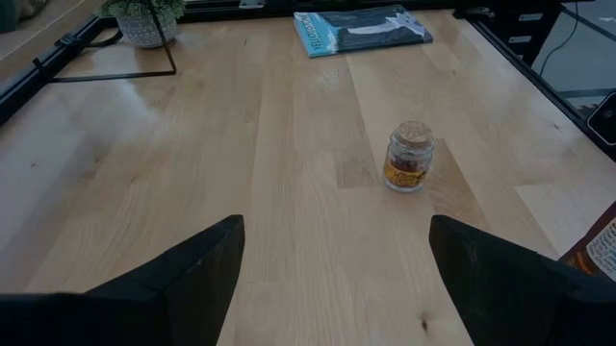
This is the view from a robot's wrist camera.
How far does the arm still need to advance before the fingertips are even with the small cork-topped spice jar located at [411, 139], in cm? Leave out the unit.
16.3
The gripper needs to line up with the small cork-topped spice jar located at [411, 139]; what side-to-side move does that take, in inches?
right by 3.0
